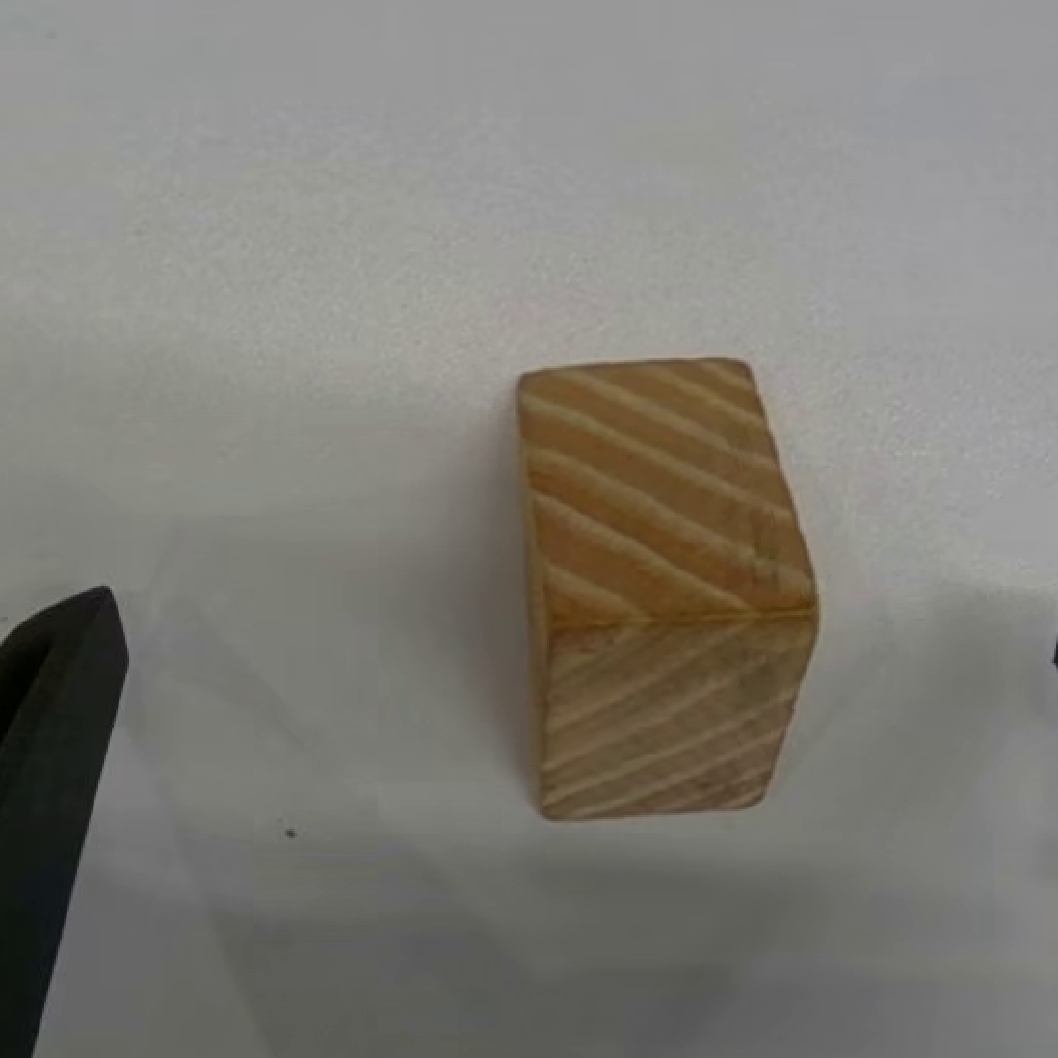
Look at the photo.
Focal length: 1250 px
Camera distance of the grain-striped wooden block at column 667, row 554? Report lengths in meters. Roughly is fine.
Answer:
0.11 meters
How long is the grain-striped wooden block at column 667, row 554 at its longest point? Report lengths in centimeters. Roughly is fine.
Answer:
5 centimeters
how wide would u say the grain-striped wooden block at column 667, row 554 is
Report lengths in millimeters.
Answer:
25 millimeters
